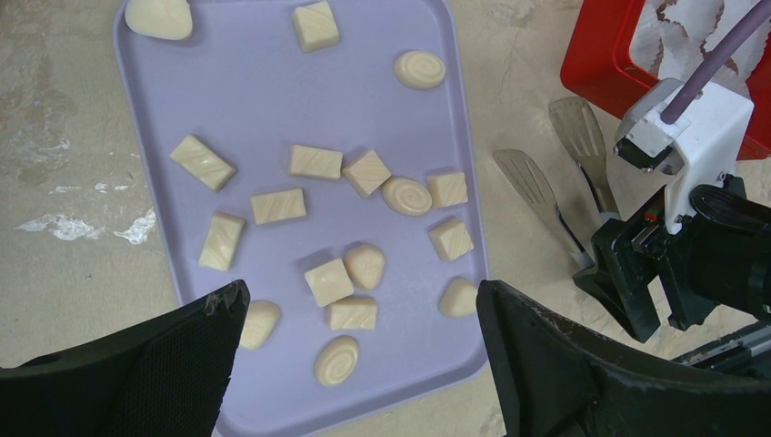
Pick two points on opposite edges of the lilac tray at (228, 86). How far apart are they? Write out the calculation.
Physical span ≈ 22.1 cm
Edges: (160, 227), (474, 182)
Span in the image = sqrt((474 - 160)^2 + (227 - 182)^2) = 317 px
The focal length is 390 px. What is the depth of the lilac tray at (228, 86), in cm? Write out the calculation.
Distance from the camera = focal length * physical span / span in the image = 390 * 22.1 / 317 = 27.2 cm
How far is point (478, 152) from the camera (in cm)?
31.5
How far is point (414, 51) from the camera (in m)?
0.278
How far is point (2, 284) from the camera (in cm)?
22.6
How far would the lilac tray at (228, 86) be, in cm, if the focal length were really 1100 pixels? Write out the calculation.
Distance from the camera = focal length * physical span / span in the image = 1100 * 22.1 / 317 = 76.7 cm
